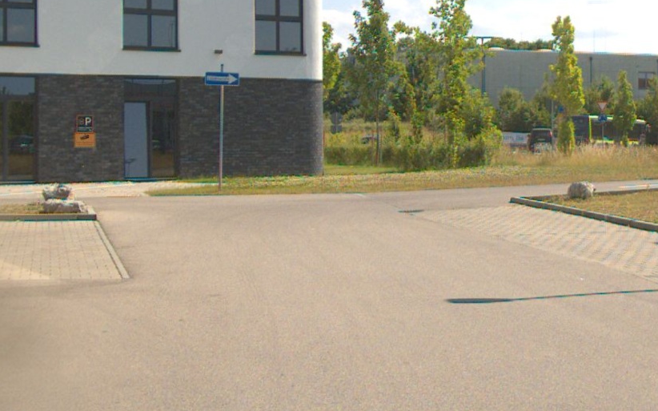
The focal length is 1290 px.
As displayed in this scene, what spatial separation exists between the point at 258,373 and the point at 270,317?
2.43 meters

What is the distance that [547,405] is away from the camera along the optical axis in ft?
23.6

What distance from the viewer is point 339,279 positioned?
44.0 feet

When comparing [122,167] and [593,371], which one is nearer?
[593,371]

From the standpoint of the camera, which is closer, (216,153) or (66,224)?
(66,224)

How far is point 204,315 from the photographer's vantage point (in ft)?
35.3

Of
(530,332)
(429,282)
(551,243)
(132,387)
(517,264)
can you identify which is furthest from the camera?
(551,243)

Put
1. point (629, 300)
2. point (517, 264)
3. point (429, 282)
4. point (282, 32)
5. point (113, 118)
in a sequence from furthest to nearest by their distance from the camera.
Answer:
point (282, 32), point (113, 118), point (517, 264), point (429, 282), point (629, 300)

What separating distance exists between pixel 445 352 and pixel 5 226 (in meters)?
13.5

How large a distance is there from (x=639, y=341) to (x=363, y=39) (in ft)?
133

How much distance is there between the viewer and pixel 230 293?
12229 millimetres

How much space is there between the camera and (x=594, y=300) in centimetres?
1165

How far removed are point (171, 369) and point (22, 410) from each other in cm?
131

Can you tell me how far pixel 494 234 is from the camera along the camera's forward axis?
19.8 meters

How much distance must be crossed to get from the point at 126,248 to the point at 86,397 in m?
9.64

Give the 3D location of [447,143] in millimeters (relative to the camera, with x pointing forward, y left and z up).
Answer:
(43517, -3997, 1975)

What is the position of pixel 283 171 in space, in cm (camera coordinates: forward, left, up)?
(3989, 137, 102)

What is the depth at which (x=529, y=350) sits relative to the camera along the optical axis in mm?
9113

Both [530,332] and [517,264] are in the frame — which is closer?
[530,332]

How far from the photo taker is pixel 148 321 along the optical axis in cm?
1037

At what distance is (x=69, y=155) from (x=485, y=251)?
22177mm

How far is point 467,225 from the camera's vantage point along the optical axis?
2175 centimetres

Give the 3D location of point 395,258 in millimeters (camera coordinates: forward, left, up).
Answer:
(15784, -814, -610)
